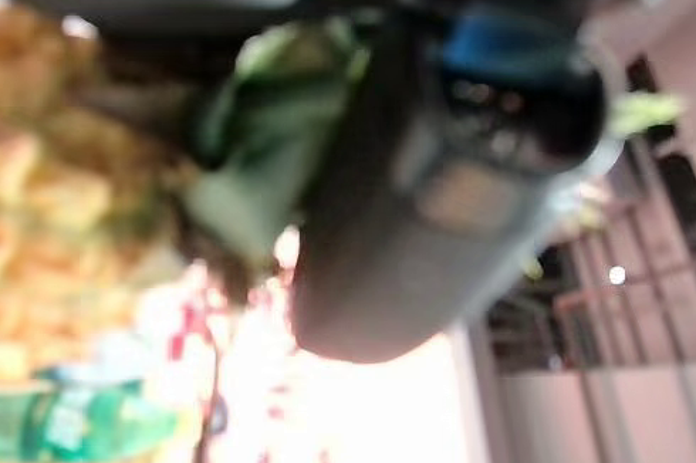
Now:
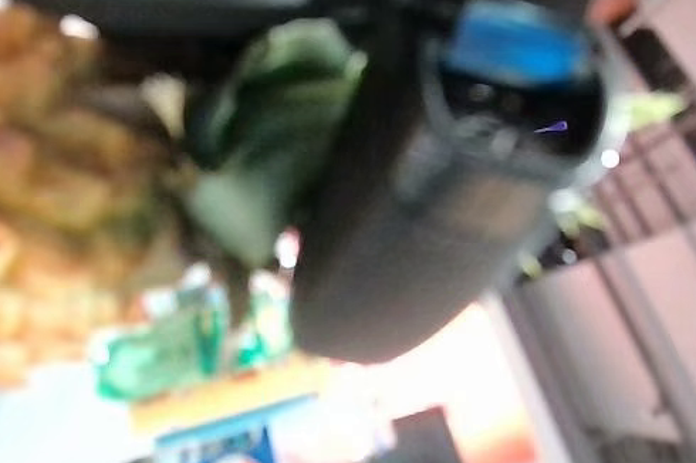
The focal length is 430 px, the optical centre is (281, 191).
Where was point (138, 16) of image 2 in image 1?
on the gripper
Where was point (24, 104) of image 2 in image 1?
moved
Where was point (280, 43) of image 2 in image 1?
moved
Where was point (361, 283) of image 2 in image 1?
on the gripper
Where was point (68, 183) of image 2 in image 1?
moved
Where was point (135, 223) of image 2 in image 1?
moved
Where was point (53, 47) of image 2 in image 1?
moved
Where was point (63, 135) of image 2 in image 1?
moved
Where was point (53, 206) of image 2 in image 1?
moved
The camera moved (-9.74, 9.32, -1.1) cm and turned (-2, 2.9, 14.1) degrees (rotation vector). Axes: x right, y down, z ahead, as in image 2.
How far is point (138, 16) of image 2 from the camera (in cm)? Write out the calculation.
Same point in image 1: it moves with the camera, so can't triangulate
Depth ≈ 6.1 cm
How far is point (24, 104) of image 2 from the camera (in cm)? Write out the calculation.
Same point in image 1: it moved, so can't triangulate
Depth ≈ 7.8 cm
